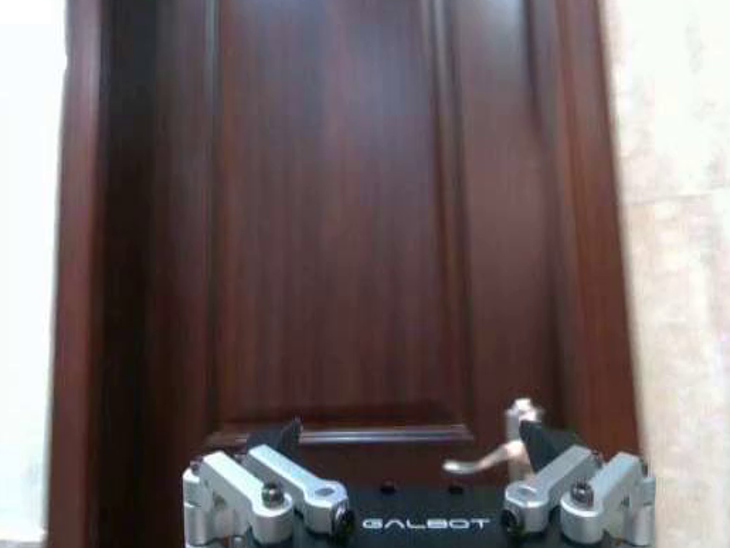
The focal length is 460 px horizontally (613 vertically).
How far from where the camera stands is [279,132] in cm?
79.4

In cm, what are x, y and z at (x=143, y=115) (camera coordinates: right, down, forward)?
(-40.0, -21.7, 86.3)

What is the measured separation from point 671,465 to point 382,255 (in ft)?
1.390

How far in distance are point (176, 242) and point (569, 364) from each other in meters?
0.661

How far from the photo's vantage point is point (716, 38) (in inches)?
20.20

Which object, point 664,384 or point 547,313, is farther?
point 547,313

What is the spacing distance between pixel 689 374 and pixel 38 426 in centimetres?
93.1

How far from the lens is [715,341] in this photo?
48.5 cm

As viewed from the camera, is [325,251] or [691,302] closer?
[691,302]

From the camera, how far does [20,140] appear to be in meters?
0.856

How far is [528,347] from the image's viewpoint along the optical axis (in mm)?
633

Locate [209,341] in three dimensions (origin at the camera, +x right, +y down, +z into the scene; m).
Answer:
(-0.263, 0.086, 0.800)

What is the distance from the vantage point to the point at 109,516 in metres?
0.741

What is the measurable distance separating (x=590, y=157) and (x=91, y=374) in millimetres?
745

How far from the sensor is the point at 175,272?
83.4 centimetres

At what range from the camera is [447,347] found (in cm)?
67.1

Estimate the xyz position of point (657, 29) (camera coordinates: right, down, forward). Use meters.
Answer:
(0.348, -0.219, 0.535)

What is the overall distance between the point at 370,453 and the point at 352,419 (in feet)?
0.156

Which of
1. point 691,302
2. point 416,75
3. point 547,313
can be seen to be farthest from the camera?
point 416,75

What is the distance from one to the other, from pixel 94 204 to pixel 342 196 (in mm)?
395

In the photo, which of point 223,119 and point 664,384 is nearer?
point 664,384

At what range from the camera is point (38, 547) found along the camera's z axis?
72.4 cm

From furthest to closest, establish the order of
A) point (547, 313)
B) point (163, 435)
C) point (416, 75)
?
1. point (163, 435)
2. point (416, 75)
3. point (547, 313)
